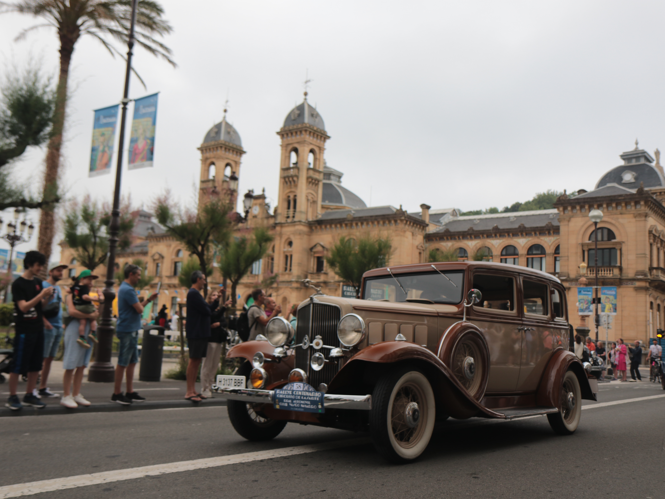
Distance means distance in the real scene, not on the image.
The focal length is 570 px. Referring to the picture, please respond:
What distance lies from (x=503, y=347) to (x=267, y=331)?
2.75 meters

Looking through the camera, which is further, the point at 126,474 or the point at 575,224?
the point at 575,224

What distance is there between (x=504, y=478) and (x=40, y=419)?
580cm

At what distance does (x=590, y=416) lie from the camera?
948cm

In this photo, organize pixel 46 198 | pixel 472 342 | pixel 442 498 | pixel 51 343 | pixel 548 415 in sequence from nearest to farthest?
pixel 442 498 → pixel 472 342 → pixel 548 415 → pixel 51 343 → pixel 46 198

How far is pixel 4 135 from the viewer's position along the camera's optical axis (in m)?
10.3

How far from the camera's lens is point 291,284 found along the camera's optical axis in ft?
185

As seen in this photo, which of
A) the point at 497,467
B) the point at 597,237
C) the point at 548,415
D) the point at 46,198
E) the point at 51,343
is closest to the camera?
the point at 497,467

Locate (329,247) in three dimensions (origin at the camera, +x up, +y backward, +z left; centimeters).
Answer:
(15, -5376, 30)

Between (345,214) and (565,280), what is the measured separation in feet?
72.7

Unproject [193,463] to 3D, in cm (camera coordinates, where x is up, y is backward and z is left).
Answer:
(-184, -486, 119)

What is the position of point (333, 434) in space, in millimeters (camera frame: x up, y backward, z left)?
(-2210, -6784, -16)

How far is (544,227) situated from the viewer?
5044 cm

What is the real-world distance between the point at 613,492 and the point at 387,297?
3248 mm

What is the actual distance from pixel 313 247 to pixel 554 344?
5025 centimetres

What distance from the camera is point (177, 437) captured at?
6.25 meters

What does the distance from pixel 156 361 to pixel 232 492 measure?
31.1 ft

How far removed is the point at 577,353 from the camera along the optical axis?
716 inches

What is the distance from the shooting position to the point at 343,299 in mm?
5547

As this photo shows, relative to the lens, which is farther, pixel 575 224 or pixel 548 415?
pixel 575 224

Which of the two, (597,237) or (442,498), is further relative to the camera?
(597,237)

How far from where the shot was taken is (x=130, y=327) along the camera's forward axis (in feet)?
27.7

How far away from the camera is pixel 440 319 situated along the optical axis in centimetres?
610
